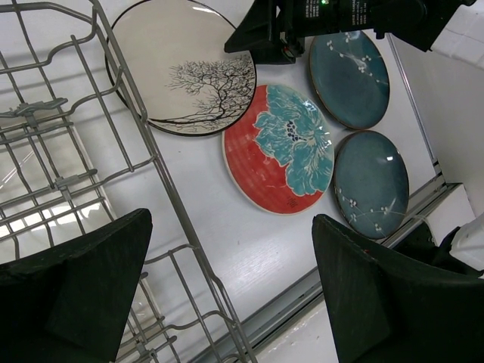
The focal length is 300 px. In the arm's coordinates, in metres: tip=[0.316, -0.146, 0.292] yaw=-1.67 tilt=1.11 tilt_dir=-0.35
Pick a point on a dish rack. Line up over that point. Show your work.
Dish rack: at (34, 128)
Spot straight below the gripper: (142, 227)
Offset right in the picture ≈ -0.126 m
Offset up in the picture ≈ 0.101 m
Picture right, in the arm's axes = (cos(yaw), sin(yaw)) = (cos(-1.67), sin(-1.67)) = (-0.099, -0.995)
Picture up, in the arm's axes = (-sin(yaw), cos(yaw)) = (0.995, -0.099)
Move = offset right × picture right + offset up × picture up = -0.126 × (-0.099, -0.995) + 0.101 × (0.995, -0.099) = (0.113, 0.115) m
Target = tip + move = (0.316, -0.146) + (0.113, 0.115) = (0.429, -0.031) m
Distance to move = √(0.113² + 0.115²) = 0.161 m
Lined up to begin with (within 0.02 m)? 0.161 ≥ 0.02, so no
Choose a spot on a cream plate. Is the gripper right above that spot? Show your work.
Cream plate: at (197, 88)
Spot straight below the gripper: (142, 227)
Offset right in the picture ≈ 0.062 m
Offset up in the picture ≈ 0.204 m
Picture right, in the arm's axes = (cos(yaw), sin(yaw)) = (cos(-1.67), sin(-1.67)) = (-0.099, -0.995)
Picture up, in the arm's axes = (-sin(yaw), cos(yaw)) = (0.995, -0.099)
Move = offset right × picture right + offset up × picture up = 0.062 × (-0.099, -0.995) + 0.204 × (0.995, -0.099) = (0.197, -0.082) m
Target = tip + move = (0.316, -0.146) + (0.197, -0.082) = (0.513, -0.228) m
Distance to move = √(0.197² + (-0.082)²) = 0.213 m
Lined up (within 0.02 m)? 0.213 ≥ 0.02, so no
